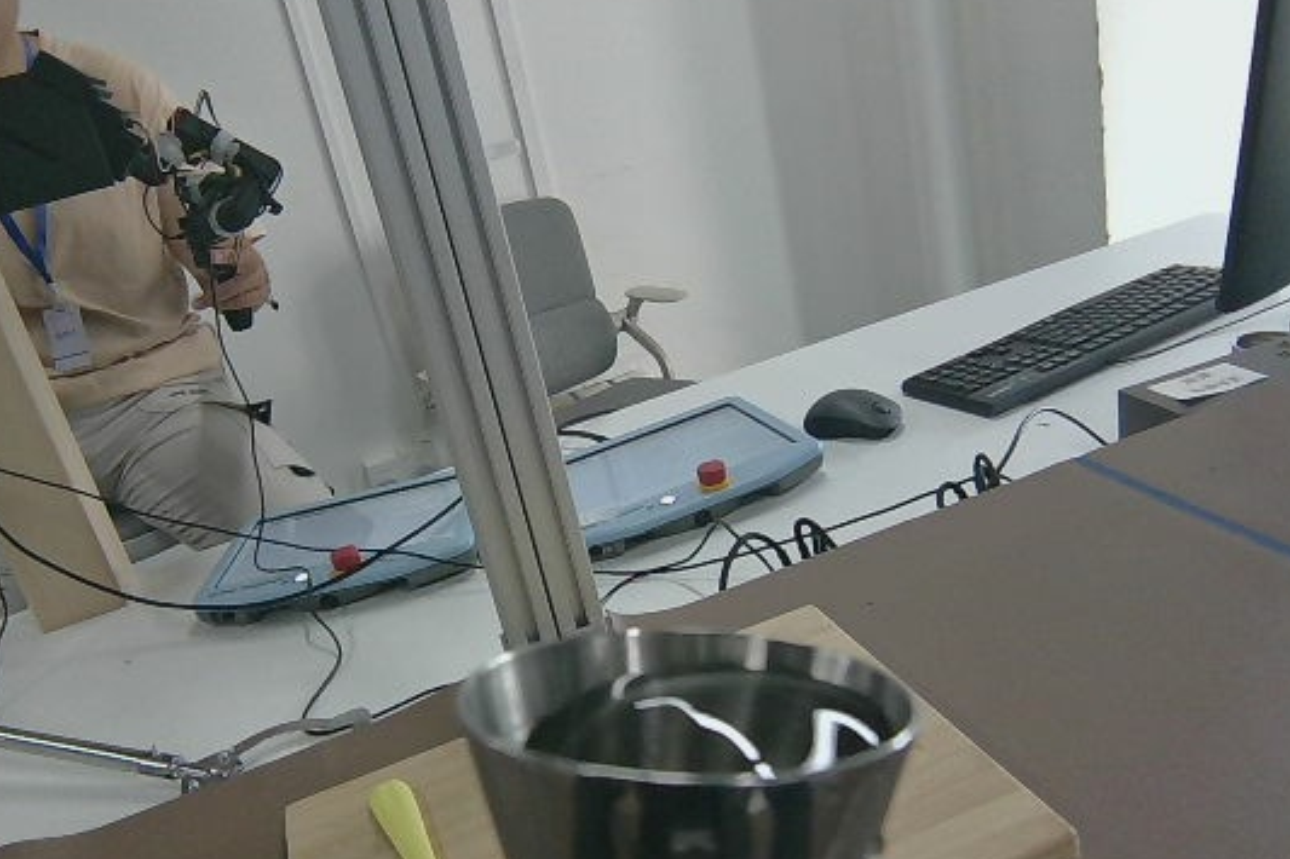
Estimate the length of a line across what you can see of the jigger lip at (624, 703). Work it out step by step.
Physical size ~ 11.3 cm
Edge pixels: (458, 694), (918, 719)
Size in the image = sqrt((918 - 458)**2 + (719 - 694)**2) = 461 px
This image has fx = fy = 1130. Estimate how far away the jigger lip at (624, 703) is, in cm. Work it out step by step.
Depth = focal length * physical size / size in the image = 1130 * 11.3 / 461 = 27.7 cm
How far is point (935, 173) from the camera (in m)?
2.532
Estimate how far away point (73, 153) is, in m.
1.094
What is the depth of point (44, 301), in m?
1.554
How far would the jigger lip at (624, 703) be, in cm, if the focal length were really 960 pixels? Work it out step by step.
Depth = focal length * physical size / size in the image = 960 * 11.3 / 461 = 23.5 cm
